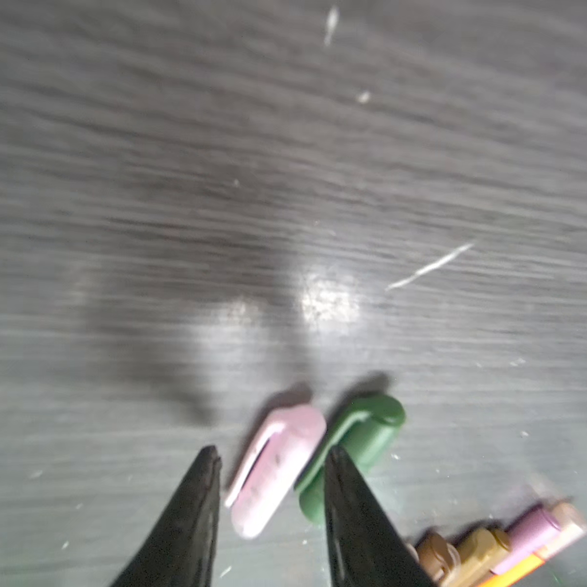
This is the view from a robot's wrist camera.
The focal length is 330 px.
Prompt: How far the fingers are from the pink cap at <288, 437>? Round it.
Response: 1 centimetre

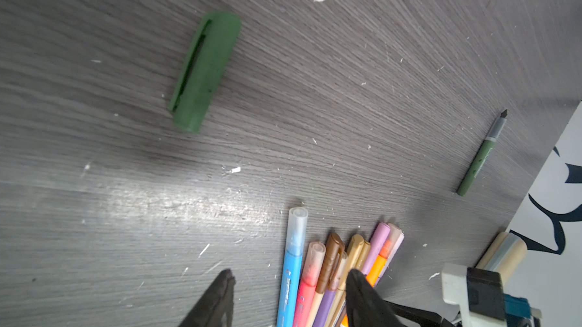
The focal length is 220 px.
Prompt: How far the fingers are from the dark green pen at <488, 144>?
a: 8 centimetres
b: 35 centimetres
c: 4 centimetres
d: 17 centimetres
Response: b

